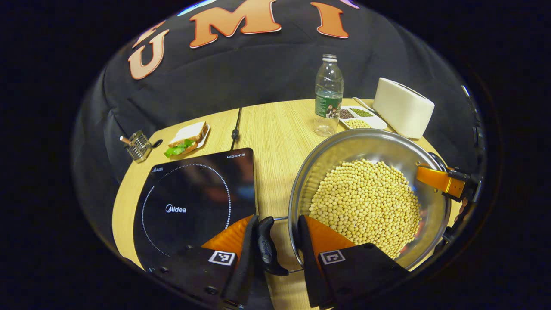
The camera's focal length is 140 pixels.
Tell me the distance from the camera to pixel (209, 91). [millimetres] Spell it out.
Answer: Four hundred ninety millimetres
In this picture, how far from the camera is pixel (269, 181)? [millimetres] Spell it out.
Answer: Two hundred fifty-nine millimetres
Estimate the distance from the camera to pixel (215, 228). [millimetres] Spell it out.
Answer: One hundred forty-four millimetres
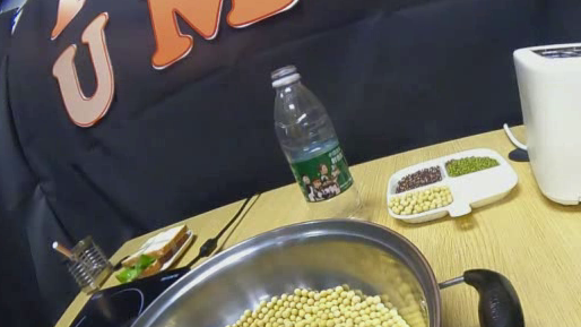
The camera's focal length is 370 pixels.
Tell me the distance from the camera to pixel (181, 182). [millimetres] Spell it out.
Answer: Eight hundred thirty-six millimetres
In this picture, how far from the camera is pixel (421, 181)? [millimetres] Spell it out.
Answer: Four hundred thirty-one millimetres
Estimate the distance from the camera to pixel (197, 170). [millimetres] Spell it out.
Answer: Eight hundred fourteen millimetres
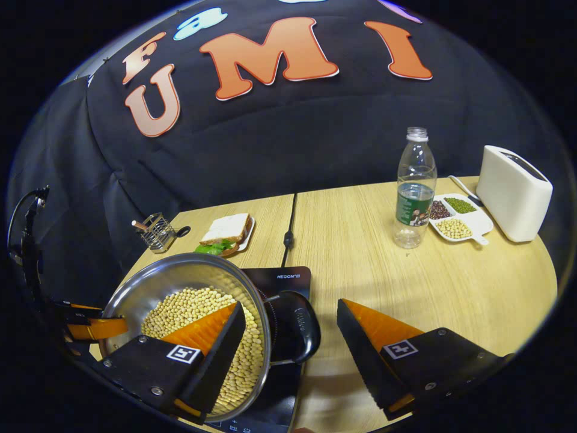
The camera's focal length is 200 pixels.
Tell me the distance from the camera to pixel (397, 147). [millimetres] Spell it out.
Answer: Four hundred sixty-seven millimetres
In this picture, how far from the camera is pixel (325, 260)? [millimetres] Spell it out.
Answer: Three hundred twenty millimetres
Estimate the distance from the camera to pixel (297, 173). [millimetres] Spell it out.
Answer: Five hundred seventy-two millimetres
